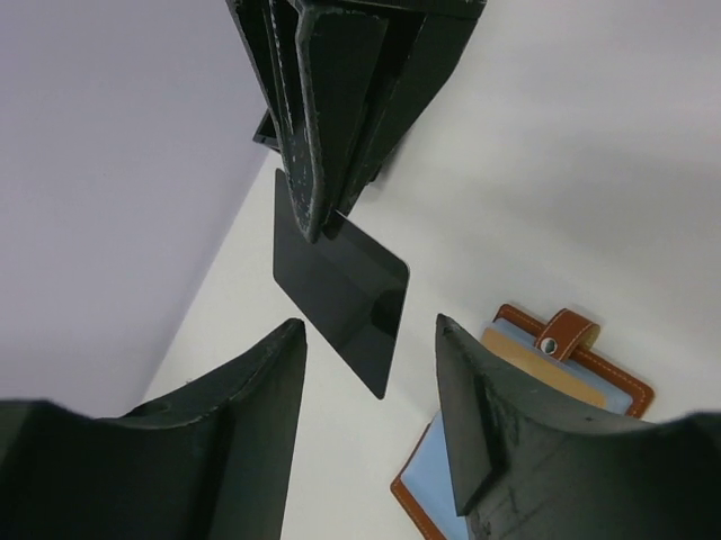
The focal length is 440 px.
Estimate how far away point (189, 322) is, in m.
0.701
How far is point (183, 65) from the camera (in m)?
0.596
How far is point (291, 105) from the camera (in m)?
0.132
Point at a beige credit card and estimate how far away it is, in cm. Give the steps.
Location: (499, 343)
Edges: (483, 335), (605, 406)
Apparent span = sqrt((605 - 483)**2 + (406 - 335)**2) = 141 px
True span ~ 8.4 cm
Depth = focal length * true span / apparent span = 440 * 8.4 / 141 = 26.2 cm
